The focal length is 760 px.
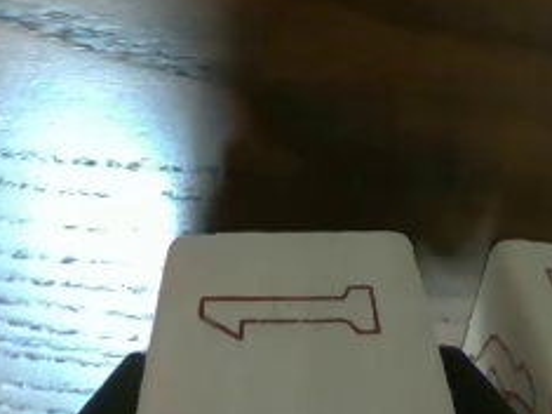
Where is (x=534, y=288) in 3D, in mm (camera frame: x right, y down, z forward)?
(33, 10, 98)

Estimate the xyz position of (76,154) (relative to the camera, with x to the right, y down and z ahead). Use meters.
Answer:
(-0.027, -0.007, 0.104)

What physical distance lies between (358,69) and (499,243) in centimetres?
3.2

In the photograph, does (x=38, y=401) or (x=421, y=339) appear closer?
(x=421, y=339)

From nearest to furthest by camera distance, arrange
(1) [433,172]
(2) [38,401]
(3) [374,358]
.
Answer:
(3) [374,358]
(1) [433,172]
(2) [38,401]

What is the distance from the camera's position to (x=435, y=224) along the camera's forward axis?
107mm

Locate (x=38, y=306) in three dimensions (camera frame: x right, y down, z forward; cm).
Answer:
(-3.5, 1.5, 11.6)

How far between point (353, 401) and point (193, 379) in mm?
16

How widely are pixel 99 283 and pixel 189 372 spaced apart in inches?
1.49

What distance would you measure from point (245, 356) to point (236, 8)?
4.2 cm

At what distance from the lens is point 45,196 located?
0.352ft

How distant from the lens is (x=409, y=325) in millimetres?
86

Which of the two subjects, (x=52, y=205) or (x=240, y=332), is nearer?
(x=240, y=332)

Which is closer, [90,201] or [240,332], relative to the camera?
[240,332]

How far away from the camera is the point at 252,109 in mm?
100

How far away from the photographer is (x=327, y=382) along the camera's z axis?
79mm

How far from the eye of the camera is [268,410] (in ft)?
0.248

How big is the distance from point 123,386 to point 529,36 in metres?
0.064

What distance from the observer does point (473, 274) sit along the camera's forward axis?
110 millimetres

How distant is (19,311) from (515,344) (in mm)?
71

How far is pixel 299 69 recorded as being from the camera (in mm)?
97

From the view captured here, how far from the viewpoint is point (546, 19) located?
0.304 ft

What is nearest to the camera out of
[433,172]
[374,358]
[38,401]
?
[374,358]
